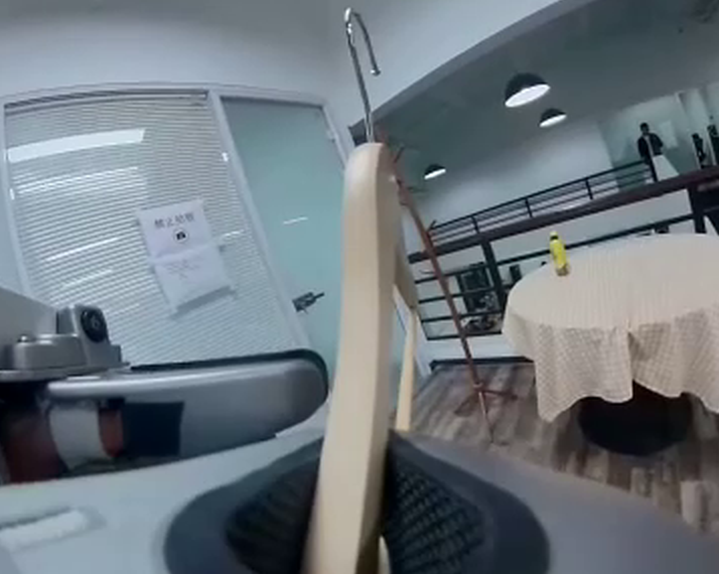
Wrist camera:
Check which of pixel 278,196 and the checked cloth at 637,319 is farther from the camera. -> Pixel 278,196
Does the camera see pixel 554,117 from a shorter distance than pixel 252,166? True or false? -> False
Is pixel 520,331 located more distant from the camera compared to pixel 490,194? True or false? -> False
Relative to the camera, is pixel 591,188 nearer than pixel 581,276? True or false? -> False
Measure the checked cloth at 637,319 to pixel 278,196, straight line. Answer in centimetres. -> 188 centimeters
